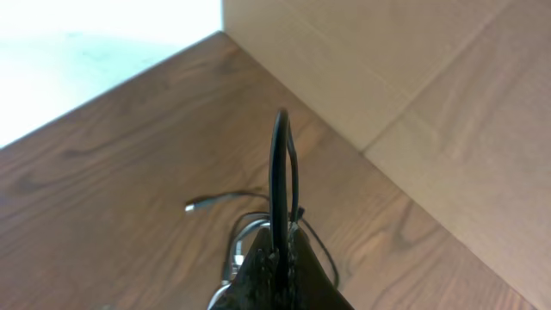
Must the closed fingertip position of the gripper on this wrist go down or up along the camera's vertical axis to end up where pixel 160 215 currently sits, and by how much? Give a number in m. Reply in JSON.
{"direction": "down", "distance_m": 0.062}

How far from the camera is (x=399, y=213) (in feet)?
1.65

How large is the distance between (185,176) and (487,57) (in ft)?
1.47

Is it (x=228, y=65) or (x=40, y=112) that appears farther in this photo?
(x=228, y=65)

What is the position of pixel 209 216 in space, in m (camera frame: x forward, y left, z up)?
(0.449, 0.102, -0.101)

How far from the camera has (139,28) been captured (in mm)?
486

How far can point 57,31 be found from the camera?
392mm

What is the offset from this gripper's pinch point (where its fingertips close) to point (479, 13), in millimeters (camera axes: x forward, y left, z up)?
(199, -219, 184)

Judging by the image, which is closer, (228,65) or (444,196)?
(444,196)

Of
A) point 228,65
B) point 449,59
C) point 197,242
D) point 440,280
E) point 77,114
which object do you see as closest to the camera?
point 449,59

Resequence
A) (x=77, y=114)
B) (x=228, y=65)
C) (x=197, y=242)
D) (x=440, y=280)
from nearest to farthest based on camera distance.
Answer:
1. (x=197, y=242)
2. (x=440, y=280)
3. (x=77, y=114)
4. (x=228, y=65)

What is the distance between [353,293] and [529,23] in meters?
0.40

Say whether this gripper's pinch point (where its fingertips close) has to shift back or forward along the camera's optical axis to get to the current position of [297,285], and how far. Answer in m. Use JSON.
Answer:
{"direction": "back", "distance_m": 0.031}

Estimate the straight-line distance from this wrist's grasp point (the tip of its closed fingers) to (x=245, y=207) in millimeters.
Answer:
377

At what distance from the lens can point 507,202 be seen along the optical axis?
39.7 centimetres

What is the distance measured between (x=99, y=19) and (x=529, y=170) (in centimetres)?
63.9

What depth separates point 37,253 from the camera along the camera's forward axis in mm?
389

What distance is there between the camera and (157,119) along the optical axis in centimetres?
51.2

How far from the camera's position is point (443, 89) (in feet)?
1.20

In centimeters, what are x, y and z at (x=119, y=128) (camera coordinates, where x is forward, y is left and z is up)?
(49.2, 27.2, 4.5)

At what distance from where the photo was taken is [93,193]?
17.18 inches

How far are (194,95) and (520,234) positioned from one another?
1.936 ft

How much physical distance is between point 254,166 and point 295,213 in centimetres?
11.1

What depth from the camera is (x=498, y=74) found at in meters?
0.31

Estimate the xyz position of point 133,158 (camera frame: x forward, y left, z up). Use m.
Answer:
(0.472, 0.237, -0.008)

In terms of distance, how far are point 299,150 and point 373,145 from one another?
0.14 metres
